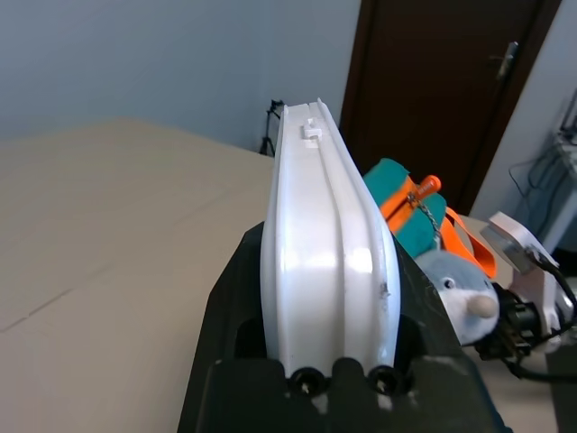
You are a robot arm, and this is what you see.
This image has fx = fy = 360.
Q: Is it the spot at x=303, y=171 or the spot at x=359, y=337 that's closer to the camera?
A: The spot at x=359, y=337
Q: Can you tell me which is farther away, the spot at x=425, y=192 or the spot at x=251, y=306?
A: The spot at x=425, y=192
Q: What's the depth to the spot at x=532, y=243?
A: About 0.313 m
Q: What is the depth value of the spot at x=445, y=384?
A: About 0.061 m
Q: what is distance of the spot at x=553, y=320 to the camera
A: About 0.308 m
Q: need distance the spot at x=532, y=243 to the spot at x=251, y=306
A: About 0.323 m
